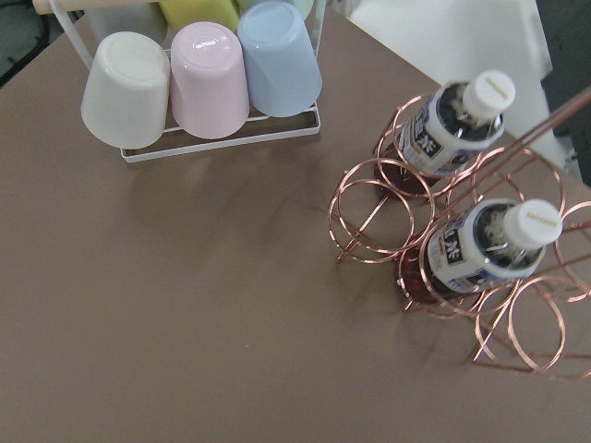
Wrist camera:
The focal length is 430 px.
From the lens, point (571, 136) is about 24 inches away.
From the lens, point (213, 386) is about 17 inches away.
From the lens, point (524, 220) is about 11 inches away.
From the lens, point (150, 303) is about 18 inches away.
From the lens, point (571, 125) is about 24 inches away.
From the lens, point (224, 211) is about 19 inches away.
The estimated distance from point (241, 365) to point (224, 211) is 7 inches.
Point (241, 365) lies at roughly 17 inches from the camera.
